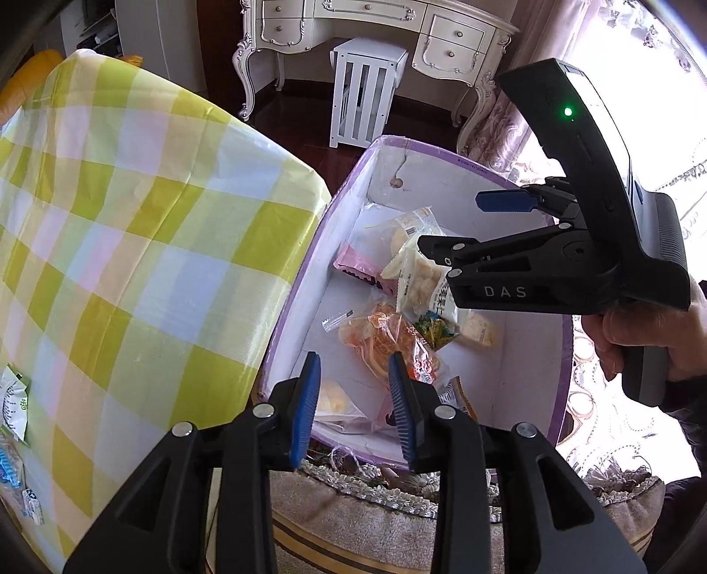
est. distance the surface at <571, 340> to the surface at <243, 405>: 28.0 cm
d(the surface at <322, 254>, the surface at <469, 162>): 21.1 cm
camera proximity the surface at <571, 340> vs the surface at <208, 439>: the surface at <208, 439>
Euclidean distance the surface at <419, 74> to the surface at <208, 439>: 177.1 cm
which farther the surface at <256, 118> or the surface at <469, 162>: the surface at <256, 118>
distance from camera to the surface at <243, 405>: 13.5 cm
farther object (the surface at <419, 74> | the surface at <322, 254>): the surface at <419, 74>
